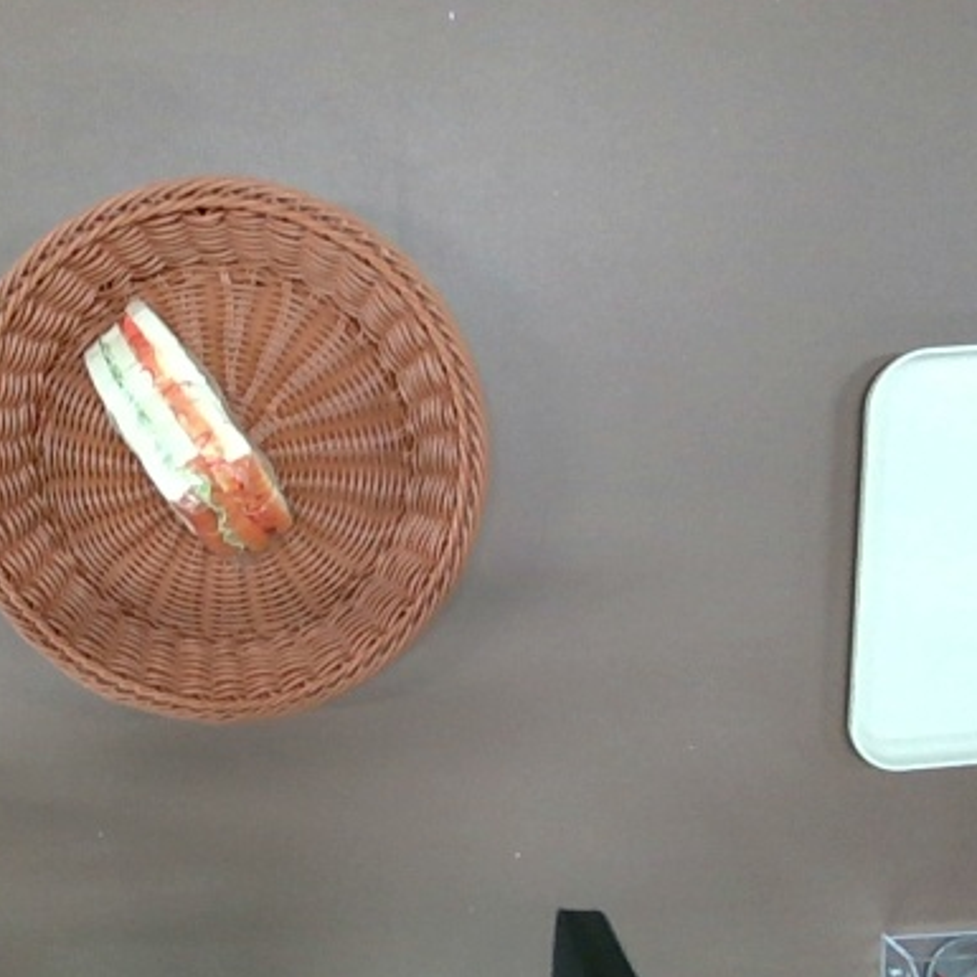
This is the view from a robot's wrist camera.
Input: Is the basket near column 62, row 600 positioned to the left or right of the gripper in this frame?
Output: Left, judging by the image.
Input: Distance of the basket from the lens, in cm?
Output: 57.5 cm or so.
